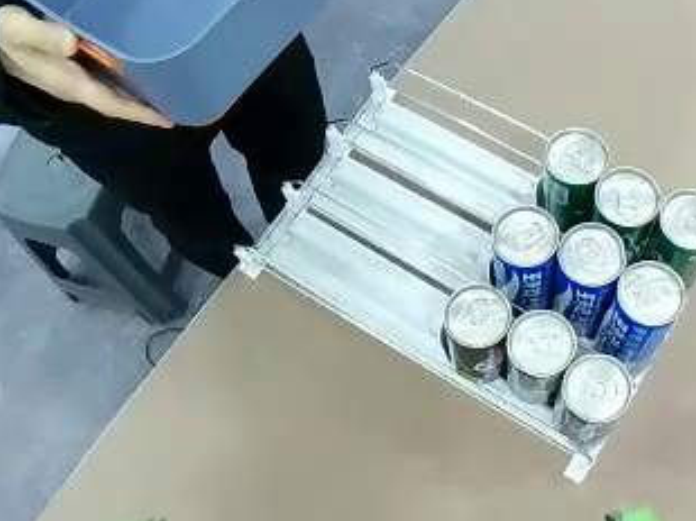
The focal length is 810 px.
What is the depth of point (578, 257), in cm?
59.0
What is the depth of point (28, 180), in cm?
144.4
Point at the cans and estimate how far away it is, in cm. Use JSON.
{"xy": [582, 308], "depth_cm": 61.3}
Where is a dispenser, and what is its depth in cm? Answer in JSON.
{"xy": [376, 212], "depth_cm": 78.0}
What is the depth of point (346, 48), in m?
2.013
